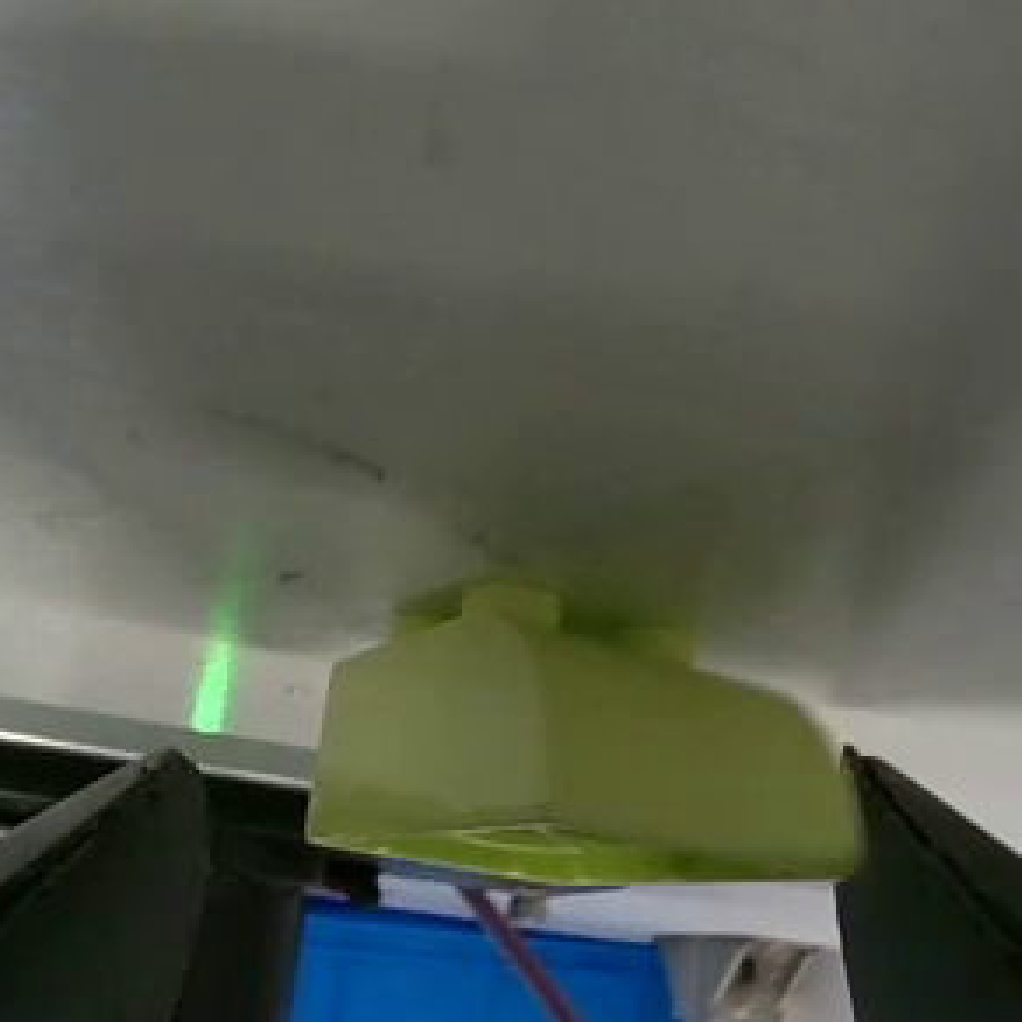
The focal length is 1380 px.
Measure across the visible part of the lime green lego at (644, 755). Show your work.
True size ≈ 5.0 cm
Edge pixels: (332, 698), (848, 793)
Apparent size = √((848 - 332)² + (793 - 698)²) = 525 px
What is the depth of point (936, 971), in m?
0.106
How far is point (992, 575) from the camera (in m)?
0.106
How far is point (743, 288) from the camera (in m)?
0.068
